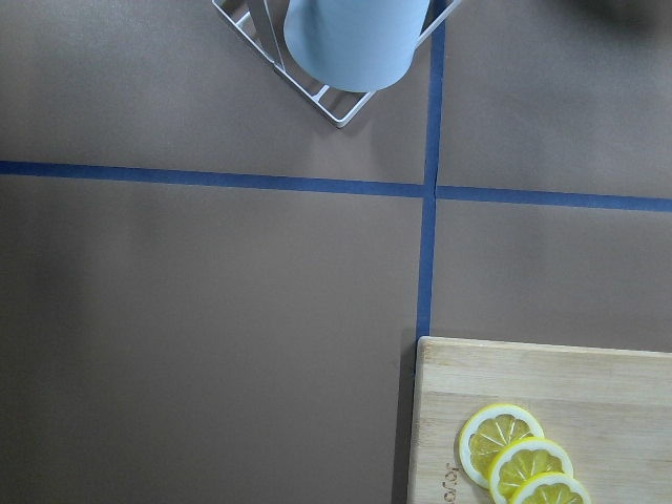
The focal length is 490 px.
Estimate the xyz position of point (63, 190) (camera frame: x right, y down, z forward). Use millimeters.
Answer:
(-200, -47, 356)

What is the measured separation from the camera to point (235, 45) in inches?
14.23

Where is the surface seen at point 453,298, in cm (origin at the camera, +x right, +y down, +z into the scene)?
(8.4, 3.2, 35.4)

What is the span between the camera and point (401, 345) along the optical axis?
1.156ft

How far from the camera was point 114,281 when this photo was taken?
0.35m

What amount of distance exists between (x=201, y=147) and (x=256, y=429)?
209 millimetres

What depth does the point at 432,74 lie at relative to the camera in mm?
361

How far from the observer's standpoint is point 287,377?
0.35m

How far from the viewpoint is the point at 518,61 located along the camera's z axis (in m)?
0.36

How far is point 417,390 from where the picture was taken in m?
0.34

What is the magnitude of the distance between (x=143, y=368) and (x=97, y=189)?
0.13m

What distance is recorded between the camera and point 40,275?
0.35m

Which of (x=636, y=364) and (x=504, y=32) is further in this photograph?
(x=504, y=32)

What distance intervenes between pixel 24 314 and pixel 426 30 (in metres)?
0.36

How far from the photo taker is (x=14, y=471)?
13.67 inches

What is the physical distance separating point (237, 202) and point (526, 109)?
0.22 metres

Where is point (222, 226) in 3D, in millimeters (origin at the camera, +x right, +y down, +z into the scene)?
(-83, -21, 356)

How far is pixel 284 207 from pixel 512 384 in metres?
0.20

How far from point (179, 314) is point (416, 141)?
214 millimetres
